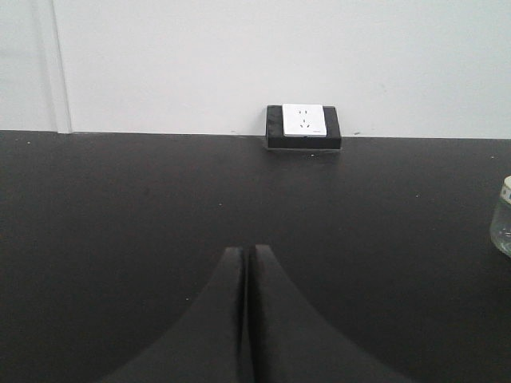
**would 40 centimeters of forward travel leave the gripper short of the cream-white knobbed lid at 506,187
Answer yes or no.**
No.

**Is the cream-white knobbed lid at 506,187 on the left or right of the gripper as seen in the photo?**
right

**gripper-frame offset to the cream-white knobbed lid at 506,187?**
Right: 28.6 centimeters, down: 9.9 centimeters, forward: 28.7 centimeters.

